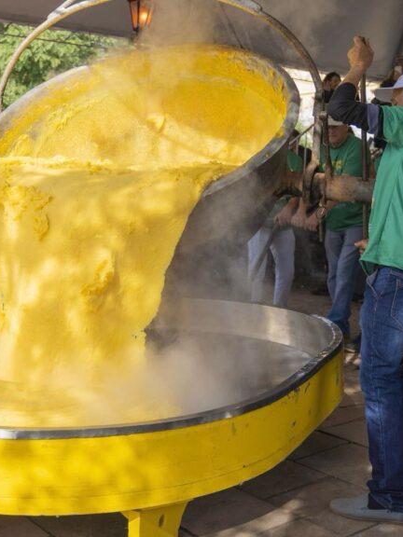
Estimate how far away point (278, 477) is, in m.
3.53
